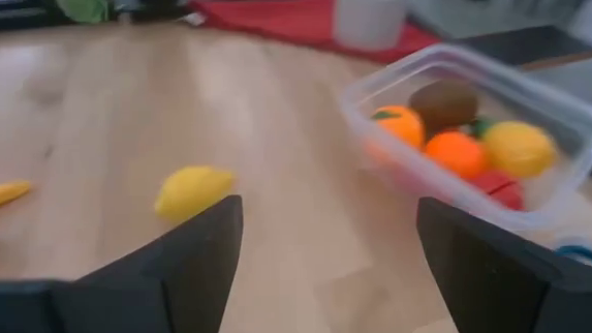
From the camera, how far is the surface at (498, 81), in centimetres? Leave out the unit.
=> 31.6
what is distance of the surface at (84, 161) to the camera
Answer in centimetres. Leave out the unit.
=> 31.2
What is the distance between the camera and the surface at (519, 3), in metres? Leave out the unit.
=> 2.832
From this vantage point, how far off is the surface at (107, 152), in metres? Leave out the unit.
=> 0.321
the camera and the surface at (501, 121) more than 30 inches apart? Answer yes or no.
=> no
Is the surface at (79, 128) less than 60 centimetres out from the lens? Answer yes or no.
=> yes
